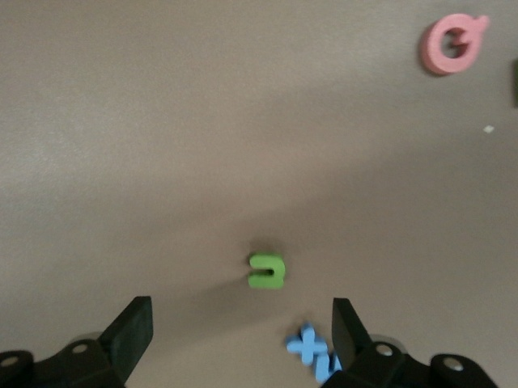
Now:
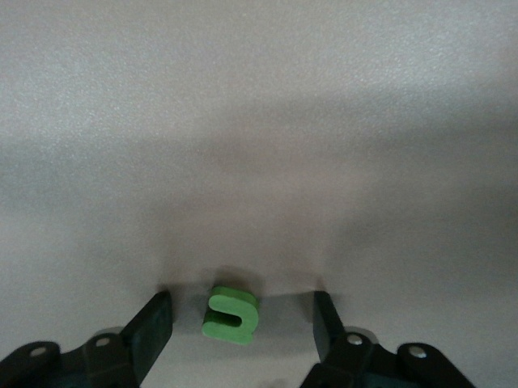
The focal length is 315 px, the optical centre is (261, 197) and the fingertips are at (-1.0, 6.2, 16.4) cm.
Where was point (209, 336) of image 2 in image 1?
[254, 286]
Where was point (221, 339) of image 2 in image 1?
[261, 286]
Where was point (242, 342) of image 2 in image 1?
[277, 286]
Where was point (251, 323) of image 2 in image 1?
[281, 272]
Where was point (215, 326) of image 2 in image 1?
[256, 278]
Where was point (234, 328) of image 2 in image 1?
[269, 277]
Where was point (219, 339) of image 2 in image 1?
[260, 287]
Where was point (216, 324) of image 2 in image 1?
[257, 277]
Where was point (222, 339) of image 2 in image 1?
[262, 286]
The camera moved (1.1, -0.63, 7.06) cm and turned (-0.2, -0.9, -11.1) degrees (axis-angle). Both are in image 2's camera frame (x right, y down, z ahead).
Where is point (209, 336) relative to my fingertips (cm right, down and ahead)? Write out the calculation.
Match in image 1: (254, 286)
Lens distortion: small
Corrected for the turn = (254, 286) rotated by (0.2, 0.9, 11.1) degrees = (242, 282)
Parallax in y = 282 - 336 = -54 px
Pixels from centre = 282 - 197 = 85 px
Depth = (focal length * move down - pixels from centre * move ahead) / parallax = (315 * (-0.63) - 85 * 7.06) / (-54) = (-198.45 - 600.1) / (-54) = -798.55 / (-54) = 14.8 cm
Right of the camera = (x - centre x) * depth / focal length = (209 - 261) * 14.8 / 315 = -2.4 cm
Down from the camera = (y - centre y) * depth / focal length = (336 - 197) * 14.8 / 315 = 6.5 cm
Offset = (right, down, depth) - fingertips = (-2.4, 6.5, 14.8) - (-1.0, 6.2, 16.4) = (-1.4, 0.3, -1.6) cm
Between the fingers? yes
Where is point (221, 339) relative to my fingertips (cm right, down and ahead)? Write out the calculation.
Match in image 1: (261, 286)
Lens distortion: small
Corrected for the turn = (261, 286) rotated by (0.2, 0.9, 11.1) degrees = (249, 284)
Parallax in y = 284 - 339 = -55 px
Pixels from centre = 284 - 197 = 87 px
Depth = (focal length * move down - pixels from centre * move ahead) / parallax = (315 * (-0.63) - 87 * 7.06) / (-55) = (-198.45 - 614.22) / (-55) = -812.67 / (-55) = 14.8 cm
Right of the camera = (x - centre x) * depth / focal length = (221 - 261) * 14.8 / 315 = -1.9 cm
Down from the camera = (y - centre y) * depth / focal length = (339 - 197) * 14.8 / 315 = 6.7 cm
Offset = (right, down, depth) - fingertips = (-1.9, 6.7, 14.8) - (-1.0, 6.2, 16.4) = (-0.9, 0.5, -1.6) cm
Between the fingers? yes
